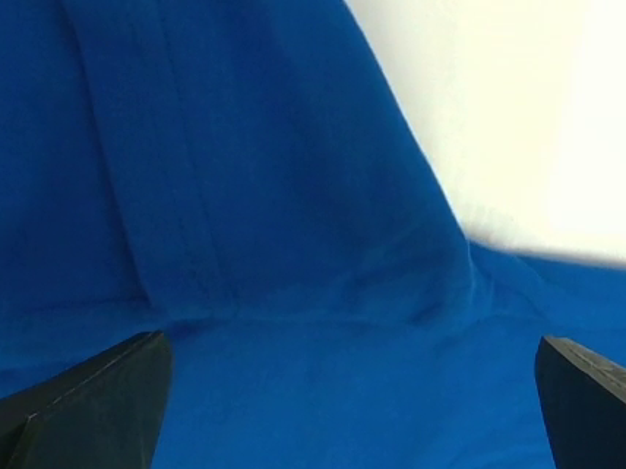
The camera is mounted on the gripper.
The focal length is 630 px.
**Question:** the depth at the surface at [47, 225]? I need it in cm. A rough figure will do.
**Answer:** I'd estimate 15cm.

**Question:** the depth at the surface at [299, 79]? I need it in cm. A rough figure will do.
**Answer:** I'd estimate 16cm.

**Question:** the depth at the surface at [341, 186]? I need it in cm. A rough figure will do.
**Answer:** I'd estimate 17cm.

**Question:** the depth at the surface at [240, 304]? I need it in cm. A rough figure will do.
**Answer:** I'd estimate 17cm.

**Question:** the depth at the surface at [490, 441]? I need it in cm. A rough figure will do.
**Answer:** I'd estimate 23cm.

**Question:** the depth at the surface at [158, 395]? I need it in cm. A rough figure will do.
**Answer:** I'd estimate 14cm.

